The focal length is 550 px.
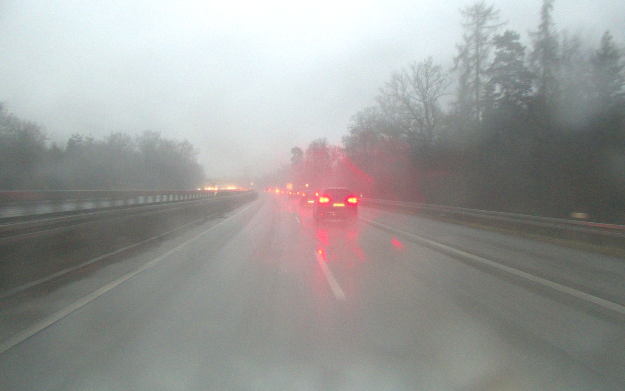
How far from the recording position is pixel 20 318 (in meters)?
6.57

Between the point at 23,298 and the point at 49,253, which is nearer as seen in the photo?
the point at 23,298

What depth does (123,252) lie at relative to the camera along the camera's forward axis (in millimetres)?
12313

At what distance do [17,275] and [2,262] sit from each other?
150cm

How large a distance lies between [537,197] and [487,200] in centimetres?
610

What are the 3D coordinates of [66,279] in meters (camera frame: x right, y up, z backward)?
(-4.08, -1.33, -9.19)

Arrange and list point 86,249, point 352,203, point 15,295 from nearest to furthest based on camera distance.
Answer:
point 15,295 < point 86,249 < point 352,203

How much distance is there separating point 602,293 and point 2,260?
31.6 ft

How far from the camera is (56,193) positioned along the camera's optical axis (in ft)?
38.5

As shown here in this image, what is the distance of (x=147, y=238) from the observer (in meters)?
15.0

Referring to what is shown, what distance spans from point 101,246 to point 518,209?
24.8 meters

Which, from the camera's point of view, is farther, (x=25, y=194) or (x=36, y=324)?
(x=25, y=194)

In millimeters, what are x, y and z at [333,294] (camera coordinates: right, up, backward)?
(311, -1388, -8132)

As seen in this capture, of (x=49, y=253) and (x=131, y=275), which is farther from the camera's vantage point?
(x=49, y=253)

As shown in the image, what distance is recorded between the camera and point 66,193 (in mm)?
11789

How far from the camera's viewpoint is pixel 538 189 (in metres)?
28.0

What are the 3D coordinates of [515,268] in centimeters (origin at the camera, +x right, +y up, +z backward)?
(407, -139, -1109)

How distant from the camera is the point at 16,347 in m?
5.31

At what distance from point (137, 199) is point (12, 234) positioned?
967 cm

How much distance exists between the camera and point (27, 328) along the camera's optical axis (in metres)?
5.90

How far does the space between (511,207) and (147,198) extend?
20.5 metres

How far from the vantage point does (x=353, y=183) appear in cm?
2348

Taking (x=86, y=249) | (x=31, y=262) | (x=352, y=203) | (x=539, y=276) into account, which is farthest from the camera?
(x=352, y=203)
